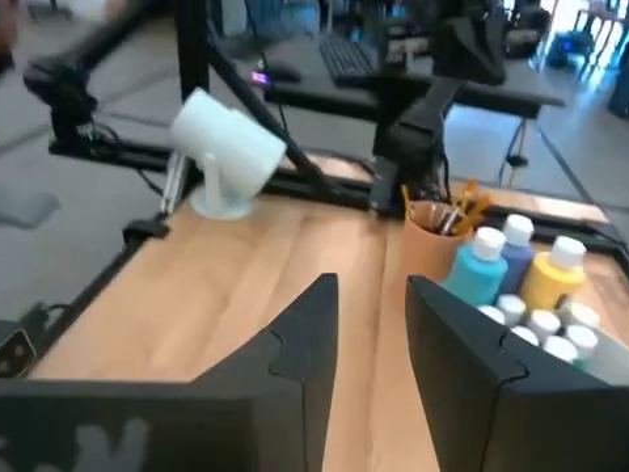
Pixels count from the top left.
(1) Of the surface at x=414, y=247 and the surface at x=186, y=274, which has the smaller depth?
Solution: the surface at x=414, y=247
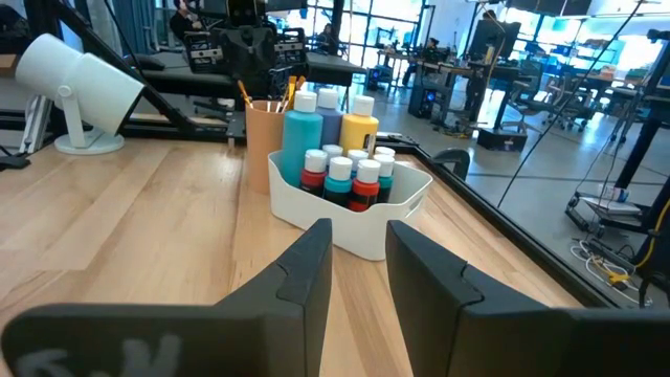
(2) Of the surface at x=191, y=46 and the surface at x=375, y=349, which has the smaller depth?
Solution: the surface at x=375, y=349
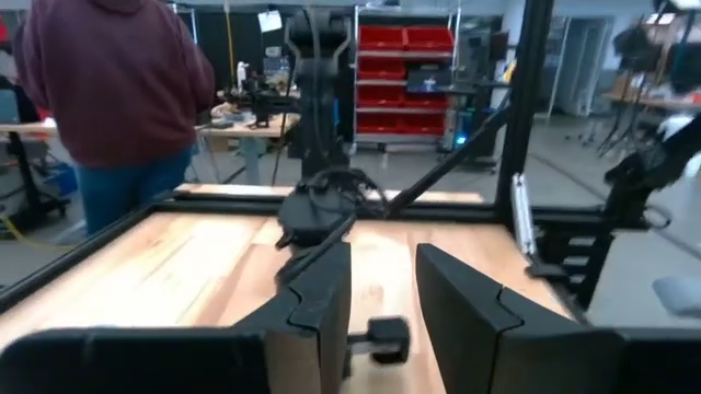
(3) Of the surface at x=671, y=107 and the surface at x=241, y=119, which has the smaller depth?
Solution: the surface at x=241, y=119
